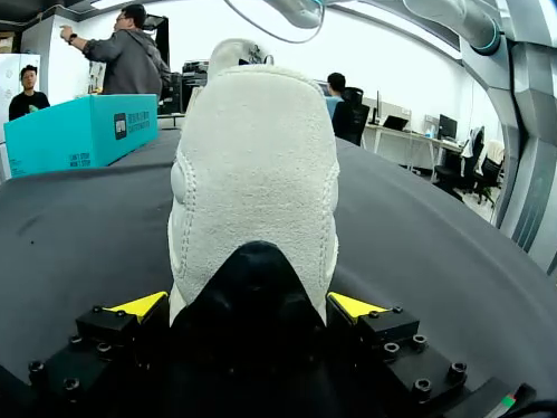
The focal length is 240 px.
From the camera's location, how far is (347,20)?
2528 millimetres

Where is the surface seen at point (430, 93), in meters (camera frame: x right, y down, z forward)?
(2.797, -2.021, 3.213)

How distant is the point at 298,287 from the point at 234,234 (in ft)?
0.083

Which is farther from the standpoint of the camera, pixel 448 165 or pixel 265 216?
pixel 448 165

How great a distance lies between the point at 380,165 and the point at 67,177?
2.119 feet

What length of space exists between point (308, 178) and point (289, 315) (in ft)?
0.142

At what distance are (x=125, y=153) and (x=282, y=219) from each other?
0.507 metres

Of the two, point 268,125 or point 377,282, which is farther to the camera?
point 377,282

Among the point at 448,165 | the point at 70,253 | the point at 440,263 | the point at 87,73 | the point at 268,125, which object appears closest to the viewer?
the point at 268,125

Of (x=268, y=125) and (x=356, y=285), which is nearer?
(x=268, y=125)

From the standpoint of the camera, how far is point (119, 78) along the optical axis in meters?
0.947

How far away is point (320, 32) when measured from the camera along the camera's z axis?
258.2cm

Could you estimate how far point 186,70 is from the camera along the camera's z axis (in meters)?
2.254

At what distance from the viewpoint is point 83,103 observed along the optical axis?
26.5cm

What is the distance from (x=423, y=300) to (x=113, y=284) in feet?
0.714

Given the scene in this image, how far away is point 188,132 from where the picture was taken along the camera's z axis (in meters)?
0.067

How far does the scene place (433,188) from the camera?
40.1cm

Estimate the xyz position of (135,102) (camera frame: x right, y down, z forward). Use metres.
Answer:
(-0.336, -0.260, 0.448)

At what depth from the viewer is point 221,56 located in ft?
0.520

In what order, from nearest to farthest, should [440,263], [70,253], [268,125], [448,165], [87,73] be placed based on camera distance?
1. [268,125]
2. [70,253]
3. [440,263]
4. [87,73]
5. [448,165]

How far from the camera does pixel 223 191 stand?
0.065 metres

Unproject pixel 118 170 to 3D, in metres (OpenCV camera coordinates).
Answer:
(-0.265, -0.065, 0.325)

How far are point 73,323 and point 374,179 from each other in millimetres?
442
